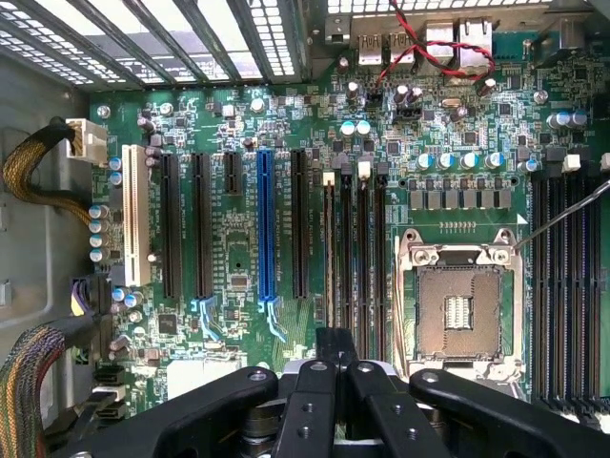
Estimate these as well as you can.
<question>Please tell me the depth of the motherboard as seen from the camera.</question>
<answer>238 millimetres</answer>
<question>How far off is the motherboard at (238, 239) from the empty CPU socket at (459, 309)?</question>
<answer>143 millimetres</answer>
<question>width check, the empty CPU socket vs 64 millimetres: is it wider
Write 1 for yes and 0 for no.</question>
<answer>0</answer>
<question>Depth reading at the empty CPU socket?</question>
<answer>228 millimetres</answer>
